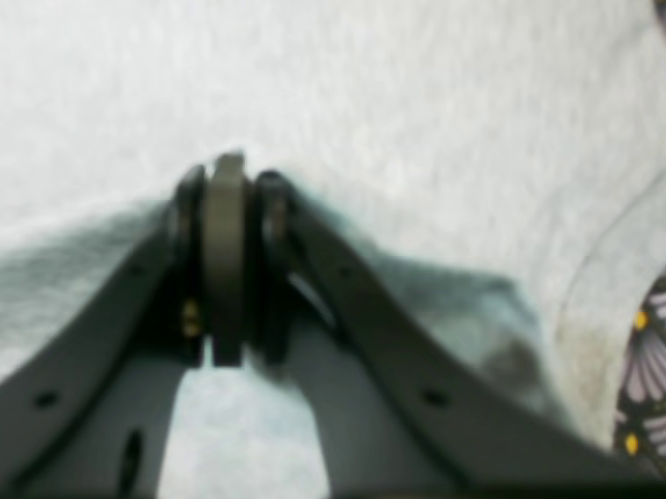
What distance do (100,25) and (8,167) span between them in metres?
0.07

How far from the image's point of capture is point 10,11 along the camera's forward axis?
0.577 feet

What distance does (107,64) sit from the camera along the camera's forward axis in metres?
0.18

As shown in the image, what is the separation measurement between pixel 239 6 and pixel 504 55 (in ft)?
0.34

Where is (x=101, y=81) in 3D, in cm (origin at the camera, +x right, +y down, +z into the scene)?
(-9.4, -6.9, 18.0)

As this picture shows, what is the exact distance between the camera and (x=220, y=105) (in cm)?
18.6

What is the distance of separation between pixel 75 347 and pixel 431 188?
14.6cm

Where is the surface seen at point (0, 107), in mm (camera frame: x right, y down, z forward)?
(-135, -58, 174)

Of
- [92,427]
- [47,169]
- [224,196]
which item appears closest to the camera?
[92,427]

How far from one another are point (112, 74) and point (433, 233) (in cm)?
14.0

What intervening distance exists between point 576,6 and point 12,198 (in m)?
0.23

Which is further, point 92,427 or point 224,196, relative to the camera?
point 224,196

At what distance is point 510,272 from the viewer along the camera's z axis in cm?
17.7

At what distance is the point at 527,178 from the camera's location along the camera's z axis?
0.614 ft

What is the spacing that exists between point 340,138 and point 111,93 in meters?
0.09

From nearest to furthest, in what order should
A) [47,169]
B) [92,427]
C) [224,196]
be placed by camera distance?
[92,427]
[224,196]
[47,169]

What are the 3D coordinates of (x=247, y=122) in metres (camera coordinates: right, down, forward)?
(-0.034, -0.050, 0.186)

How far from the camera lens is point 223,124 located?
185mm

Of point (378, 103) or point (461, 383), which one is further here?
point (378, 103)

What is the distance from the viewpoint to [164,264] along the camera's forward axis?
0.275 feet

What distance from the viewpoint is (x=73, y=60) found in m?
0.18

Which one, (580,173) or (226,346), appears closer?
(226,346)

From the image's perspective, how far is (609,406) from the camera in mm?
180
